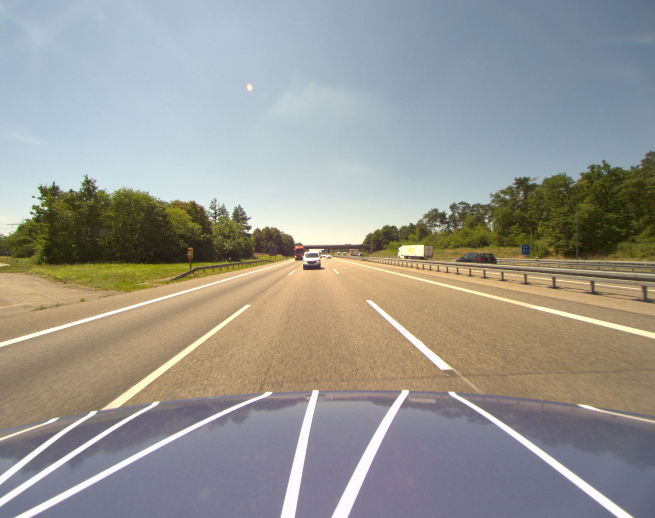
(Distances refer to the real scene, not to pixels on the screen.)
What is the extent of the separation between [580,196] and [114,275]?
7130 centimetres

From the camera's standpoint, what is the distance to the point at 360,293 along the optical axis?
10469mm

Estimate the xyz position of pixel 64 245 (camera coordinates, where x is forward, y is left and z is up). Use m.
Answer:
(29.97, 31.23, 1.54)

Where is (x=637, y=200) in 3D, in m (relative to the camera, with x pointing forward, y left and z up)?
(44.09, -48.56, 9.24)

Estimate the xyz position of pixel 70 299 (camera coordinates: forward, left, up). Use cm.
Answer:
(1086, 1100, -171)

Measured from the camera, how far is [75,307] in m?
9.12

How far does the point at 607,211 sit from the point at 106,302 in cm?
6901

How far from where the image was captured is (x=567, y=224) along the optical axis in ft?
153

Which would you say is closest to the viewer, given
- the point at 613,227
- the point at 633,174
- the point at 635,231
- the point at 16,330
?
the point at 16,330

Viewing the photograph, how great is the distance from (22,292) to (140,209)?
985 inches

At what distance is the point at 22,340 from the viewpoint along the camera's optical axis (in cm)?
541

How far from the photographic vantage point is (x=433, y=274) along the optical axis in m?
17.4

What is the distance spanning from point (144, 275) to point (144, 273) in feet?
3.61

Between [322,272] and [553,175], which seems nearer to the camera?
[322,272]

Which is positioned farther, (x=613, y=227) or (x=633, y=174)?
(x=633, y=174)

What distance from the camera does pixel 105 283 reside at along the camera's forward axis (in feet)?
48.9

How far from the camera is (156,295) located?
11.8 meters

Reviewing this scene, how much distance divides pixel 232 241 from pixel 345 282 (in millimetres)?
36973

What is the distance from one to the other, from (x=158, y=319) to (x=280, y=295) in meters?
4.58

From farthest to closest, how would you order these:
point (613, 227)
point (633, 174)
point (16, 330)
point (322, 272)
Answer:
1. point (633, 174)
2. point (613, 227)
3. point (322, 272)
4. point (16, 330)

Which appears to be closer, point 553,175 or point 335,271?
point 335,271

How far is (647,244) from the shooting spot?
126 ft

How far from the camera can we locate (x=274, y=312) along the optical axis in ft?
24.8
